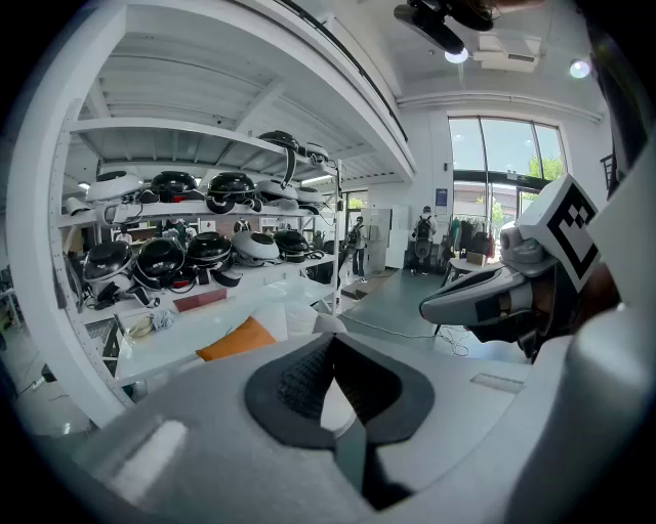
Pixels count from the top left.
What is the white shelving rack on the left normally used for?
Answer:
It is used for storing things and keeping them organised.
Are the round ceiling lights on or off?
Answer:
They are on.
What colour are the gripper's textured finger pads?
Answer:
The gripper's finger pads are black.
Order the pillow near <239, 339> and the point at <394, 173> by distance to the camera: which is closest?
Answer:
The pillow near <239, 339>.
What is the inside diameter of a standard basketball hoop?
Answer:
18 inches (about 46 cm)
